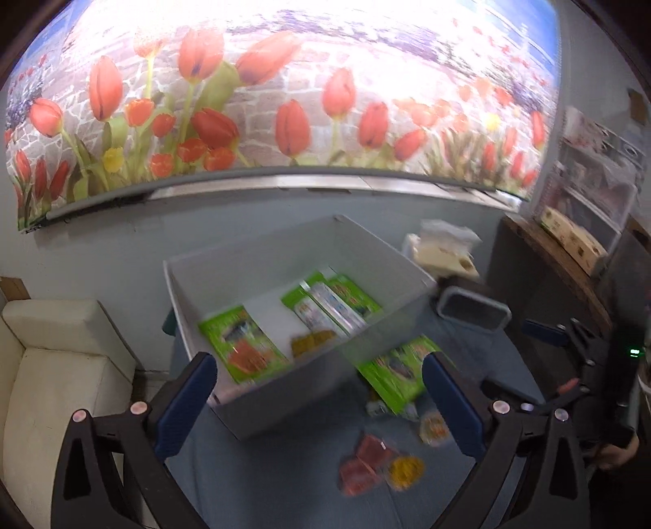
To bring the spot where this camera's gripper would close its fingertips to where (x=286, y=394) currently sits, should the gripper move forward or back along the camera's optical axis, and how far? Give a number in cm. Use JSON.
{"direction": "forward", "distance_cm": 8.5}

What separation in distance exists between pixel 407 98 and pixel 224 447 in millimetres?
595

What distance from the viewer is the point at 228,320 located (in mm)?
344

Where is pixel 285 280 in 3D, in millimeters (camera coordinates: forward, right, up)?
(420, -60, 1)

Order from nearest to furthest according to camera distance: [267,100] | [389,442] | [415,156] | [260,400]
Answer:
[260,400]
[389,442]
[267,100]
[415,156]

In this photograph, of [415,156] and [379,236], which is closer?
[415,156]

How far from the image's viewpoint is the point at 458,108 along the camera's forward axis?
1.186 feet

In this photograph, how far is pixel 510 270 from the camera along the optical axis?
797 mm

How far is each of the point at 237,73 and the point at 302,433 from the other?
0.511 metres

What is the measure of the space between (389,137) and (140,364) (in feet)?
3.462

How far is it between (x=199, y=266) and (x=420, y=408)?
0.348 m

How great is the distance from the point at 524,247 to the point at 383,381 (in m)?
0.879

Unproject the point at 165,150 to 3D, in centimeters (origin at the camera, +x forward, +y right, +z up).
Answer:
(31.5, -25.8, 21.6)

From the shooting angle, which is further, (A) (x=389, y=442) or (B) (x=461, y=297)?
(B) (x=461, y=297)

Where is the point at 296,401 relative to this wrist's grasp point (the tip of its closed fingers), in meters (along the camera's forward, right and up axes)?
(0.114, -0.027, -0.093)

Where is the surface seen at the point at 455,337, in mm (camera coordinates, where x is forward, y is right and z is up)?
(374, 228, -95)

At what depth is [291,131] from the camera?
14.10 inches

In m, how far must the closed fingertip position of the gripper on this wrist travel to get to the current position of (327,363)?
0.104

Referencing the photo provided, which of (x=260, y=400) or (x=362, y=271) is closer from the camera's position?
(x=260, y=400)

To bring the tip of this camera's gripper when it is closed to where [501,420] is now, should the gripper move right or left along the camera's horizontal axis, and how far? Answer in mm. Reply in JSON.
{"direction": "right", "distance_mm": 57}

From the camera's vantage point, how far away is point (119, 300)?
533 mm

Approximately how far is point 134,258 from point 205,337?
34.1 centimetres

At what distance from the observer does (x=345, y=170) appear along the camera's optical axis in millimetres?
420

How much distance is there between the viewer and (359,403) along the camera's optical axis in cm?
28.4

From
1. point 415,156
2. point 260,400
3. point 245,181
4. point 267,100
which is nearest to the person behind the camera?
point 260,400

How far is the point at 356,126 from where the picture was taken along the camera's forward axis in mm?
372

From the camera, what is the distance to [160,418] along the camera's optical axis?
0.193 feet
